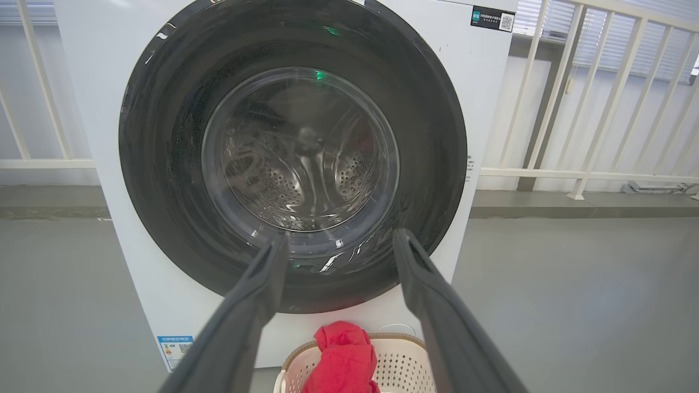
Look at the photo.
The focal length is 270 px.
(1) How far away from the viewer does the point at 568,42 sit (inches)?
Solution: 43.8 inches.
(2) Given the point at 415,114 and the point at 648,189, return the one closer to the camera.
Solution: The point at 415,114, I think.
(3) What's the distance to the point at 187,212 from the camera position (inches)?
Solution: 14.4 inches from the camera.
(4) Depth reading at the point at 605,101 (inches)?
Solution: The camera is 47.7 inches from the point at 605,101.
(5) How far away does the point at 444,248 sit from the point where this was shot (inches)?
Solution: 18.5 inches, roughly.
